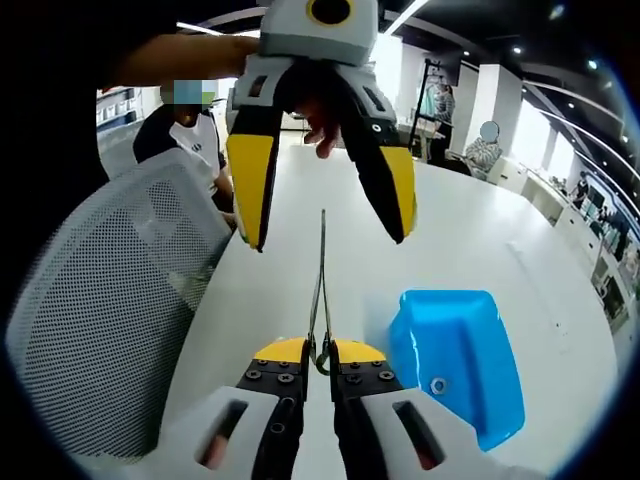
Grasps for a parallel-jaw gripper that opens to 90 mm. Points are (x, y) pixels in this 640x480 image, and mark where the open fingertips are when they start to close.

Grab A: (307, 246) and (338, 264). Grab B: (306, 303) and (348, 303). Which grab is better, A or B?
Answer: A

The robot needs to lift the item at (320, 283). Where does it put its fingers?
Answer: [[312, 254], [332, 256]]

